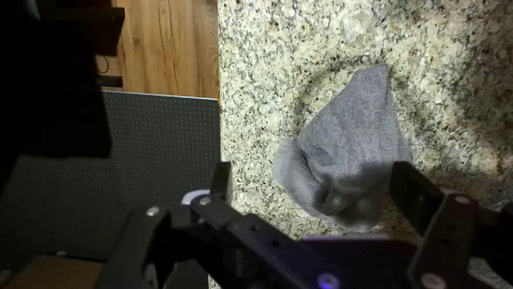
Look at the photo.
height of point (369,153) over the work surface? It's 171 millimetres up.
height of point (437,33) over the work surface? It's 0 millimetres up.
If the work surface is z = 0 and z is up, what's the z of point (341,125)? Its height is 134 millimetres.
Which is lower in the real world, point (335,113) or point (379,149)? It's point (335,113).
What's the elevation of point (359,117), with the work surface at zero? Its height is 135 millimetres.
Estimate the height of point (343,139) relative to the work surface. It's 153 millimetres up.
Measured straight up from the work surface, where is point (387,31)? Its height is 0 millimetres.
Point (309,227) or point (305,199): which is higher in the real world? Point (305,199) is higher.
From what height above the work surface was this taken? The camera is at 518 millimetres.
